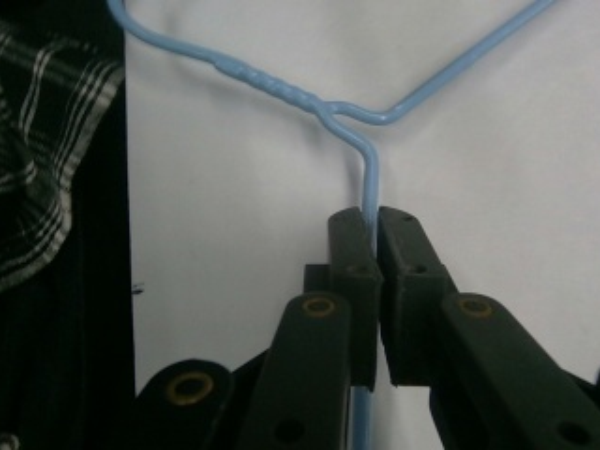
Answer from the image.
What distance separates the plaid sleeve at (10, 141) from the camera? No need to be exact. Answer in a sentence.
I'd say 20 cm.

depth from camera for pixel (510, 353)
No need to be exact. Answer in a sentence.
That's 6 cm.

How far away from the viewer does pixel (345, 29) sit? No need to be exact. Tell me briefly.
About 15 cm from the camera.

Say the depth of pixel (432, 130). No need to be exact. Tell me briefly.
Depth: 13 cm.

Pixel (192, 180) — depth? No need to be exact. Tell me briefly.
13 cm from the camera.

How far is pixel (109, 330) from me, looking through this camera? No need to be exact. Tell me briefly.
Estimated at 16 cm.

